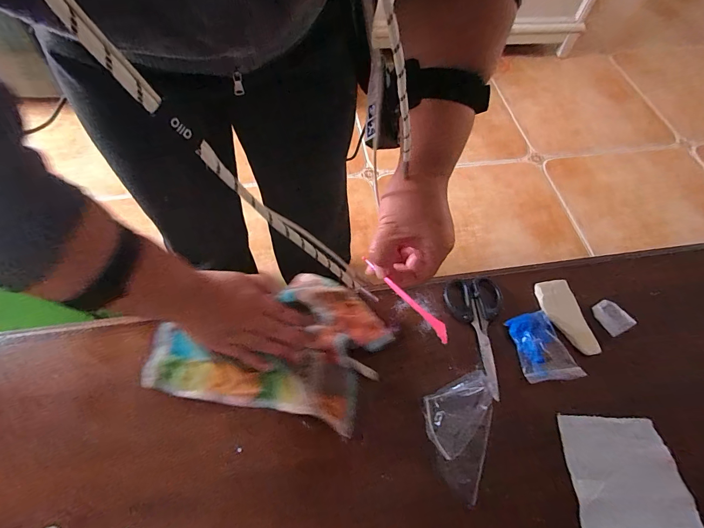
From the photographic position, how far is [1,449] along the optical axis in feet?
1.04

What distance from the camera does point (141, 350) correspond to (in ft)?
1.22

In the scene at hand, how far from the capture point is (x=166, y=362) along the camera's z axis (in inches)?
13.86

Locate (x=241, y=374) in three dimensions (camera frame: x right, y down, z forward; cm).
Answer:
(-11.1, 11.1, 34.6)

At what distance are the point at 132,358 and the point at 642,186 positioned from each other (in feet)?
5.02

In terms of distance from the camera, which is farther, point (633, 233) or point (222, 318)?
point (633, 233)

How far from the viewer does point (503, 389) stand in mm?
354

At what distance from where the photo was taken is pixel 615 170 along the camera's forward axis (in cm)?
123.1

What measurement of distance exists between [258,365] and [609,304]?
0.39 metres

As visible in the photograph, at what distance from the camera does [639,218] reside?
112.2cm

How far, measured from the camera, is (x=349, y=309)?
378 millimetres

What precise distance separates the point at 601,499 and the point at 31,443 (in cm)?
52.5

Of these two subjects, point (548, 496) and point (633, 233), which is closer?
point (548, 496)

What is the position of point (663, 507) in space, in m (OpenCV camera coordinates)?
(0.277, 0.217, 0.308)

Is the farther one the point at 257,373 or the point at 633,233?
the point at 633,233

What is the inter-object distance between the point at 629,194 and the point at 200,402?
1425mm

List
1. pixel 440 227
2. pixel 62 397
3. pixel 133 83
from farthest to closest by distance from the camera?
pixel 62 397 > pixel 440 227 > pixel 133 83

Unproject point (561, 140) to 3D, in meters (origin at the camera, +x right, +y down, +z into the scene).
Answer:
(0.802, -0.475, 1.326)

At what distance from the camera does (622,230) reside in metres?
1.10

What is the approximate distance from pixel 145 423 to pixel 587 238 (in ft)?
4.09

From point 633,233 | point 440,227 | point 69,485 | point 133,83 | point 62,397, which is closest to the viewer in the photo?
point 133,83

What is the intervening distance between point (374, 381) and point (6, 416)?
13.98 inches

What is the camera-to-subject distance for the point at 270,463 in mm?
319
